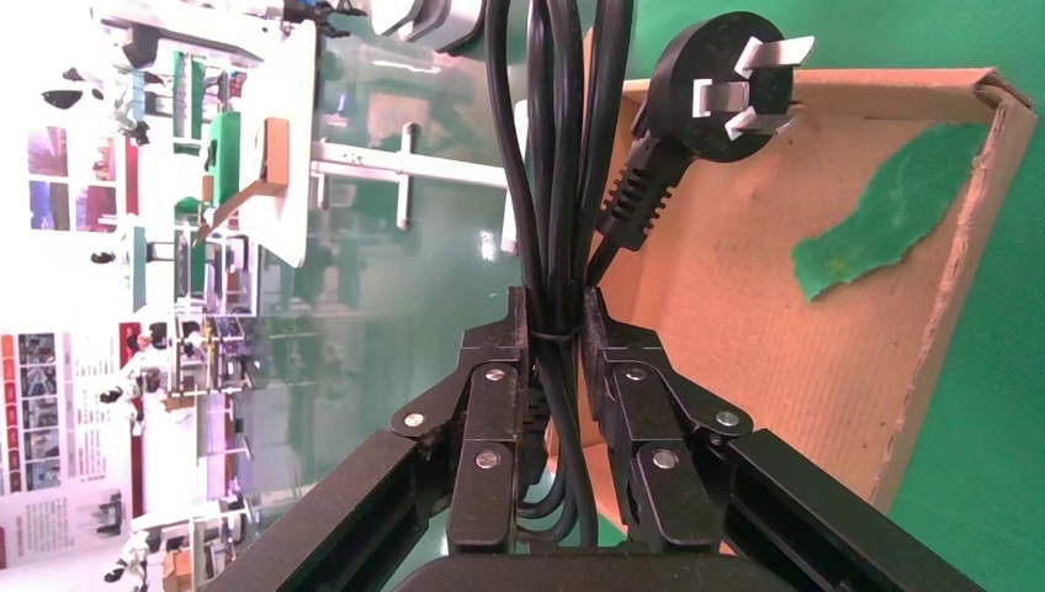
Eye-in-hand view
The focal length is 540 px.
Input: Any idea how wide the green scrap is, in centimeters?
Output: 3.4cm
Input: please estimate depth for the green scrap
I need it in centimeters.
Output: 23.9cm
